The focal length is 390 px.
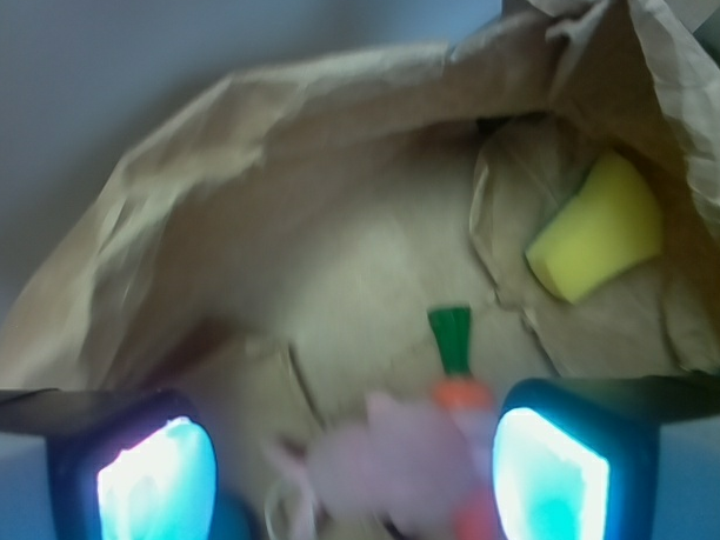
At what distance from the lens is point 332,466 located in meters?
0.142

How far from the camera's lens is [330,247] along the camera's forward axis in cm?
18.6

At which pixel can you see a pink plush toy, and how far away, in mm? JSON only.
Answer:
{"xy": [393, 461], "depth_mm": 137}

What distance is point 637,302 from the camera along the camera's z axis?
0.600 ft

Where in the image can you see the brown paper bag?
[274,168]

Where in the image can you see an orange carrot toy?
(458, 393)

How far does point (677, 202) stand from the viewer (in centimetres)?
15.5

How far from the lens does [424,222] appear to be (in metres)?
0.189

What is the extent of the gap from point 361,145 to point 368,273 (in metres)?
0.059

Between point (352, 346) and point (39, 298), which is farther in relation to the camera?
point (352, 346)

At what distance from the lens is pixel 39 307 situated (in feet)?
0.283

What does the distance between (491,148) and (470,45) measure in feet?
0.297

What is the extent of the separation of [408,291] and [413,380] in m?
0.041

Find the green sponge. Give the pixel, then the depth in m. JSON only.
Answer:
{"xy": [595, 242], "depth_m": 0.161}

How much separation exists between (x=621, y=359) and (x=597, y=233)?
0.065 metres

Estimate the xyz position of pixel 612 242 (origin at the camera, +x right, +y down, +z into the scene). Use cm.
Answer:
(10.4, -1.1, 16.0)

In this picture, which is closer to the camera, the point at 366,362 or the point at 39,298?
the point at 39,298

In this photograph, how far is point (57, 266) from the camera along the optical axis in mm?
91

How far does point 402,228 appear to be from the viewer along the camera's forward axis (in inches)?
7.44

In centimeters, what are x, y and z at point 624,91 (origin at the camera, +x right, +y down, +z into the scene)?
(7.8, -5.3, 11.3)
